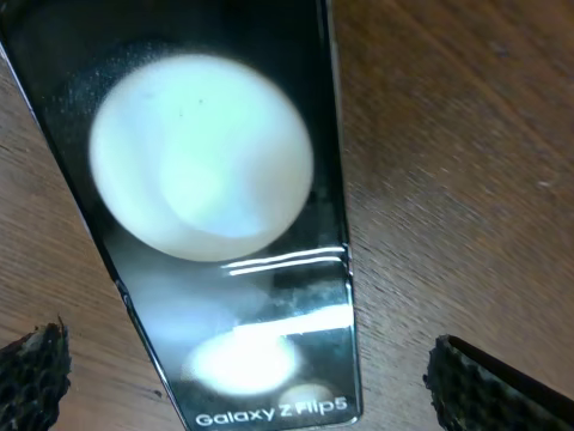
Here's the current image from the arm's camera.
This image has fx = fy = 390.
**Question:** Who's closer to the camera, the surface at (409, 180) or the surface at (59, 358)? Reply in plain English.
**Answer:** Pretty sure it's the surface at (59, 358).

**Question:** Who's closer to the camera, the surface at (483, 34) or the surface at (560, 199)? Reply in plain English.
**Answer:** Pretty sure it's the surface at (483, 34).

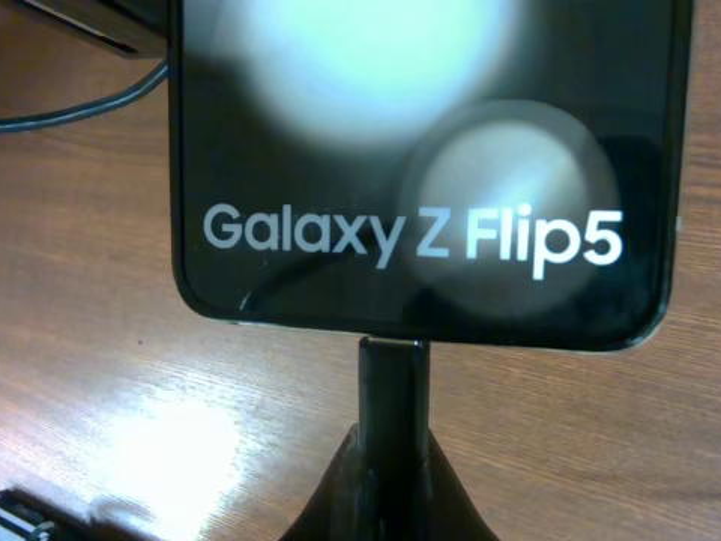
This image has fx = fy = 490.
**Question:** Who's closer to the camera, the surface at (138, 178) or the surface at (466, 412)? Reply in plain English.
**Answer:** Pretty sure it's the surface at (466, 412).

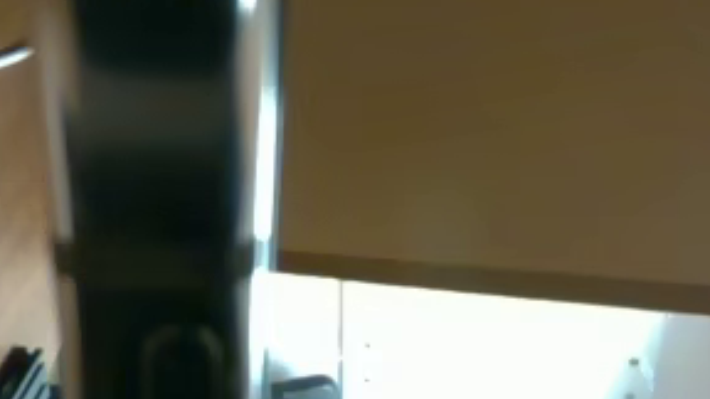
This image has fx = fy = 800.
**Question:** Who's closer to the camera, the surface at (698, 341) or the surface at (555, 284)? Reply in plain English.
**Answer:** Pretty sure it's the surface at (555, 284).

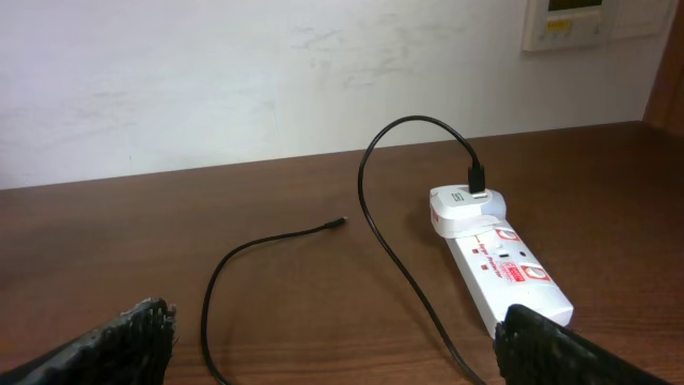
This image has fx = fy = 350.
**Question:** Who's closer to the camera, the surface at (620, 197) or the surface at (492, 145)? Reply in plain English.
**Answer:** Pretty sure it's the surface at (620, 197).

